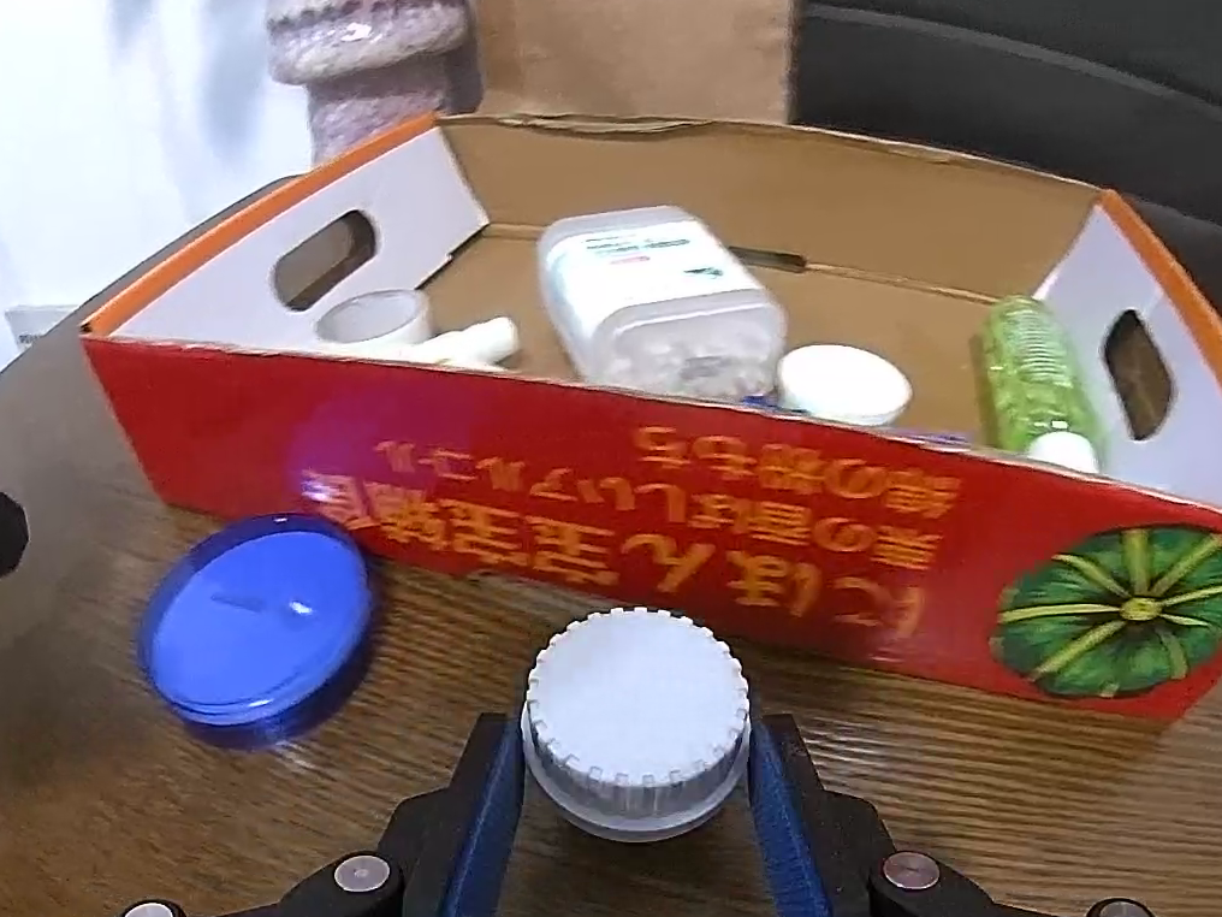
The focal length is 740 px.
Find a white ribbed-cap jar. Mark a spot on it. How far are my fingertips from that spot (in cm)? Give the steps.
Where the fingertips would meet: at (642, 741), depth ≈ 12.9 cm
White ribbed-cap jar: at (635, 709), depth ≈ 11.4 cm
Ahead = object depth − fingertip depth = 11.4 − 12.9 = -1.5 cm
Right of the fingertips ≈ -0.1 cm
Down from the fingertips ≈ -1.0 cm
Total distance = √(ahead² + right² + down²) = √((-1.5)² + (-0.1)² + (-1.0)²) = 1.8 cm
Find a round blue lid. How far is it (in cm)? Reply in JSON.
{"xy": [261, 627], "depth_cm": 16.3}
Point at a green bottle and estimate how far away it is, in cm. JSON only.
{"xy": [1038, 384], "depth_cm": 20.2}
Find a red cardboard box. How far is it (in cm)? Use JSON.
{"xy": [647, 492], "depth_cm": 14.5}
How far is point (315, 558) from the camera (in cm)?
17.8
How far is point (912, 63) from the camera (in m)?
0.275
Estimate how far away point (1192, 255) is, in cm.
27.5
